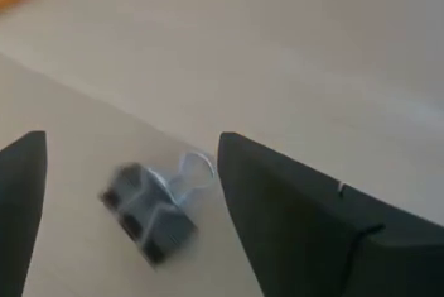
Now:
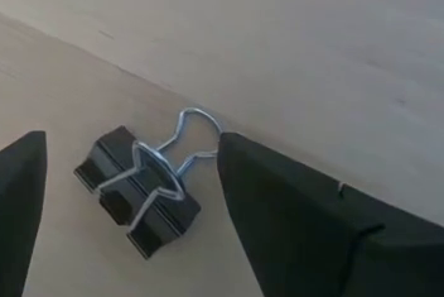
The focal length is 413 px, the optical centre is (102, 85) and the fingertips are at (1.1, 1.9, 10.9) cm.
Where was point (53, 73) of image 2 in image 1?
[88, 123]
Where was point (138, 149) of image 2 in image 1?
[145, 173]
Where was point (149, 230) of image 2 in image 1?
[154, 243]
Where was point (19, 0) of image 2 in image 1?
[67, 68]
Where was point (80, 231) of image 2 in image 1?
[102, 247]
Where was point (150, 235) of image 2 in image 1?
[155, 247]
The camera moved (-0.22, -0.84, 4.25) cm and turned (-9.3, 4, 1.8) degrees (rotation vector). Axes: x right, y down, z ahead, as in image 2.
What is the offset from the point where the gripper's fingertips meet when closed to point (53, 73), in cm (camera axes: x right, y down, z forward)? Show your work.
In image 1: (88, 123)
Lens distortion: small
Corrected for the turn = (88, 123) rotated by (9.3, -4, -1.8) degrees = (59, 57)
Shift in y = 57 − 73 = -16 px
Pixels from centre = 57 − 85 = -28 px
Depth = (focal length × move down − pixels from centre × move ahead) ÷ shift = (413 × (-0.84) − (-28) × 4.25) ÷ (-16) = (-346.92 − (-119)) ÷ (-16) = -227.92 ÷ (-16) = 14.2 cm
Right of the camera = (x − centre x) × depth ÷ focal length = (53 − 102) × 14.2 ÷ 413 = -1.7 cm
Down from the camera = (y − centre y) × depth ÷ focal length = (73 − 85) × 14.2 ÷ 413 = -0.4 cm
Offset = (right, down, depth) − fingertips = (-1.7, -0.4, 14.2) − (1.1, 1.9, 10.9) = (-2.8, -2.3, 3.3) cm
Between the fingers? no
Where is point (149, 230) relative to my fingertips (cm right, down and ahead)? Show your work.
In image 1: (154, 243)
Lens distortion: small
Corrected for the turn = (154, 243) rotated by (9.3, -4, -1.8) degrees = (127, 168)
Shift in y = 168 − 230 = -62 px
Pixels from centre = 168 − 85 = 83 px
Depth = (focal length × move down − pixels from centre × move ahead) ÷ shift = (413 × (-0.84) − 83 × 4.25) ÷ (-62) = (-346.92 − 352.75) ÷ (-62) = -699.67 ÷ (-62) = 11.3 cm
Right of the camera = (x − centre x) × depth ÷ focal length = (149 − 102) × 11.3 ÷ 413 = 1.3 cm
Down from the camera = (y − centre y) × depth ÷ focal length = (230 − 85) × 11.3 ÷ 413 = 4.0 cm
Offset = (right, down, depth) − fingertips = (1.3, 4.0, 11.3) − (1.1, 1.9, 10.9) = (0.2, 2.1, 0.4) cm
Between the fingers? no
